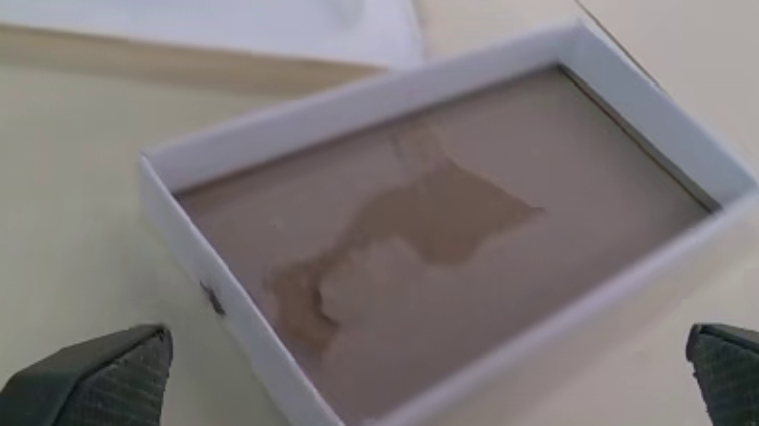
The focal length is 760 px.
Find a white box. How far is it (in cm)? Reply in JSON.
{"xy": [244, 144], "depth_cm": 21.5}
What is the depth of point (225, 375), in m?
0.184
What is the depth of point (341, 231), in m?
0.217
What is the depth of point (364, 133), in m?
0.244
